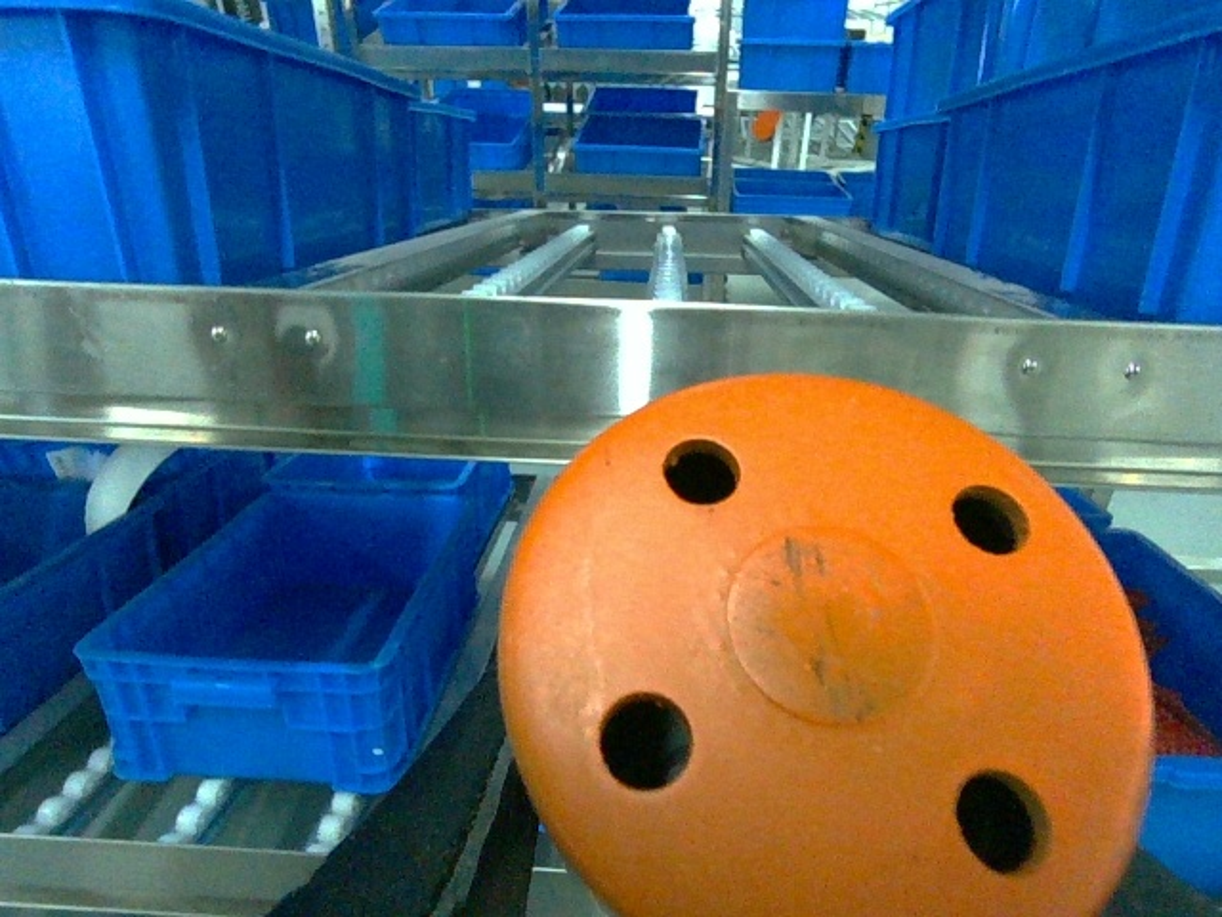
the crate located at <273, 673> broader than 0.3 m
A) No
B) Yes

B

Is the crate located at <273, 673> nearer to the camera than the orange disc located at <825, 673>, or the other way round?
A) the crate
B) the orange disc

B

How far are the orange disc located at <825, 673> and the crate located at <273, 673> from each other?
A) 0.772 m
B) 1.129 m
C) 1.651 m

A

